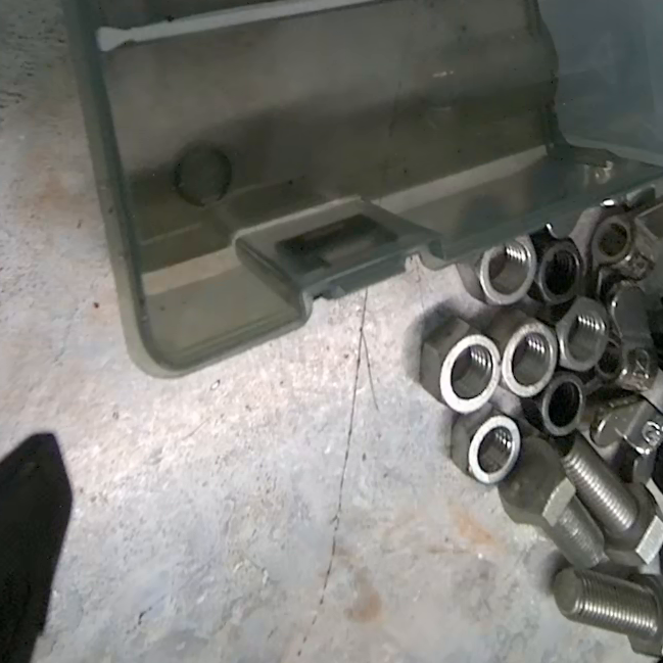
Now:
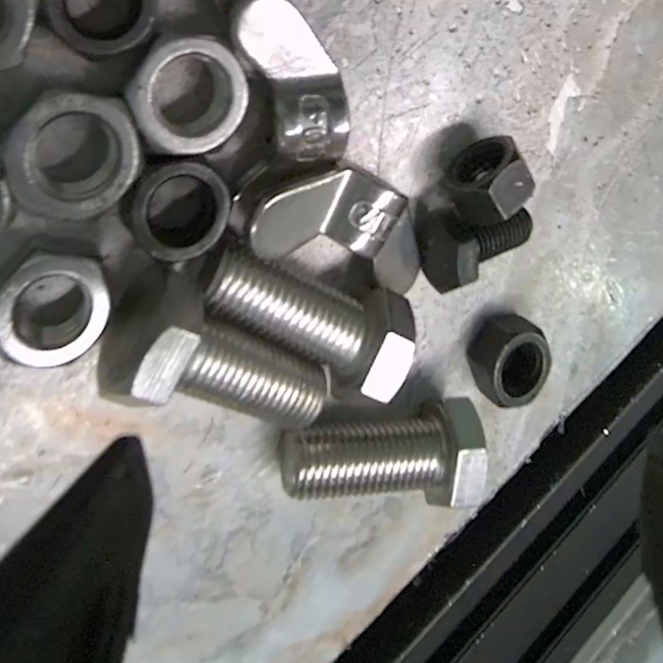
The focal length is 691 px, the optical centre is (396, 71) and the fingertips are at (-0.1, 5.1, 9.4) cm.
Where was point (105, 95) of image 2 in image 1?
[548, 327]
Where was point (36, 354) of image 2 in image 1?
[480, 473]
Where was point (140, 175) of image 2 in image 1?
[552, 377]
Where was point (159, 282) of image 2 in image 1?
[539, 451]
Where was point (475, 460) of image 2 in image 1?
out of view
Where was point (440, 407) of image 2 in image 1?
[653, 580]
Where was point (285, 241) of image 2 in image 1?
[610, 439]
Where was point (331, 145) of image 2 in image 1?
[641, 384]
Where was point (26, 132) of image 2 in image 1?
[513, 342]
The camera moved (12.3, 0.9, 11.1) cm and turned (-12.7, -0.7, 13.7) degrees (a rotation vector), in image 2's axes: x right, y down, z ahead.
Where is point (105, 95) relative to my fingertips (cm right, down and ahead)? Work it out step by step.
In image 1: (548, 327)
Lens distortion: small
With the camera's turn undone = (548, 327) rotated by (12.7, 0.7, -13.7) degrees = (585, 124)
Shift in x = 585 − 105 = 480 px
Pixels from centre = 585 − 396 = 189 px
Depth = (focal length × move right − pixels from centre × move ahead) / shift = (691 × 12.3 − 189 × 11.1) / 480 = (8499.3 − 2097.9) / 480 = 6401.4 / 480 = 13.3 cm
Right of the camera = (x − centre x) × depth / focal length = (105 − 396) × 13.3 / 691 = -5.6 cm
Down from the camera = (y − centre y) × depth / focal length = (95 − 71) × 13.3 / 691 = 0.5 cm
From the fingertips = (right, down, depth) − fingertips = (-5.6, 0.5, 13.3) − (-0.1, 5.1, 9.4) = (-5.5, -4.6, 3.9) cm
Between the fingers? no
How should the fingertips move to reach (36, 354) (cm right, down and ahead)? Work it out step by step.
In image 1: (480, 473)
Lens distortion: small
With the camera's turn undone = (480, 473) rotated by (12.7, 0.7, -13.7) degrees = (548, 262)
Shift in x = 548 − 36 = 512 px
Pixels from centre = 548 − 396 = 152 px
Depth = (focal length × move right − pixels from centre × move ahead) / shift = (691 × 12.3 − 152 × 11.1) / 512 = (8499.3 − 1687.2) / 512 = 6812.1 / 512 = 13.3 cm
Right of the camera ≈ -6.9 cm
Down from the camera ≈ 5.1 cm
From the fingertips = (right, down, depth) − fingertips = (-6.9, 5.1, 13.3) − (-0.1, 5.1, 9.4) = (-6.8, 0.0, 3.9) cm
Between the fingers? no
